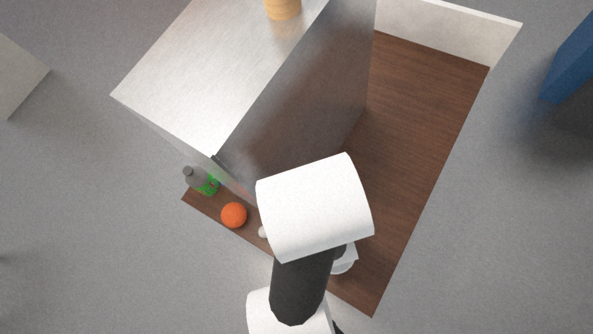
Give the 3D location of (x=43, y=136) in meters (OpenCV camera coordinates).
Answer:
(-1.742, -0.212, 2.161)

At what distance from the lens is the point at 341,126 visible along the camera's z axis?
94.7 cm

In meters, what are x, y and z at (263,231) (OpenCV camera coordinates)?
(-0.103, 0.199, 0.968)

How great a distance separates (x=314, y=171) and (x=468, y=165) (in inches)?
62.74

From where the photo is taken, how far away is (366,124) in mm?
1080

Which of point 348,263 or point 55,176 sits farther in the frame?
point 55,176

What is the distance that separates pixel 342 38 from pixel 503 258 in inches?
55.38

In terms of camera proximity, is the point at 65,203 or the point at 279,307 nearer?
the point at 279,307

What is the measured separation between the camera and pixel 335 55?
641 mm

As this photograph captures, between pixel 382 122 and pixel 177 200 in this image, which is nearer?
pixel 382 122

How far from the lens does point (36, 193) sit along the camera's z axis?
2008mm

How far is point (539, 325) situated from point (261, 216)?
5.415 feet

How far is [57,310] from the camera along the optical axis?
67.81 inches

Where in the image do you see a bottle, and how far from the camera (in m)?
(201,180), 0.960 m

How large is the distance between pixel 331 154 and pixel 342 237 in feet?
2.311

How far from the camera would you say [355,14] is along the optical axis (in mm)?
623

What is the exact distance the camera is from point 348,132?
3.484ft

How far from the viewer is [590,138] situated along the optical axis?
159.1cm
